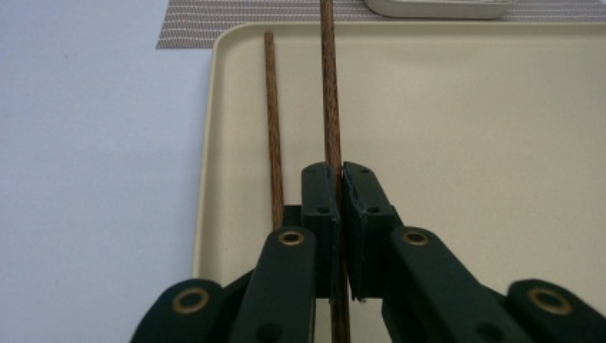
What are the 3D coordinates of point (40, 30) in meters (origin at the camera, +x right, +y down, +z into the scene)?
(-0.200, -0.107, 0.234)

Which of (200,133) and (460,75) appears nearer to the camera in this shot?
(200,133)

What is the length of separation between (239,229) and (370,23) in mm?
193

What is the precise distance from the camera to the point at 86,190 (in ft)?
0.502

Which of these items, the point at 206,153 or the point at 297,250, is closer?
the point at 297,250

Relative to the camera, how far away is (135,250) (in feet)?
0.449

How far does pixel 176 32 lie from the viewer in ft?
0.799

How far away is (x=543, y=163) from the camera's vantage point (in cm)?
18.5

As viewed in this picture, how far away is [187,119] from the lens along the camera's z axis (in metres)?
0.188

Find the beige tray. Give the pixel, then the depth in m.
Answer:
(463,129), 0.197 m

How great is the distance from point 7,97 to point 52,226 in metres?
0.107

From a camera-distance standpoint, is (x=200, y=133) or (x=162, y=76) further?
(x=162, y=76)

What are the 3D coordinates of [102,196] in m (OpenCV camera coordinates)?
(-0.100, 0.012, 0.152)

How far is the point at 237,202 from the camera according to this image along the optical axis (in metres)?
0.155

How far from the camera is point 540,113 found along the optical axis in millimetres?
211

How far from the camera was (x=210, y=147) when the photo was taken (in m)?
0.161

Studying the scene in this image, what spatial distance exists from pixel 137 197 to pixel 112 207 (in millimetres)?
12

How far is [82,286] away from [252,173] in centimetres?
8.8
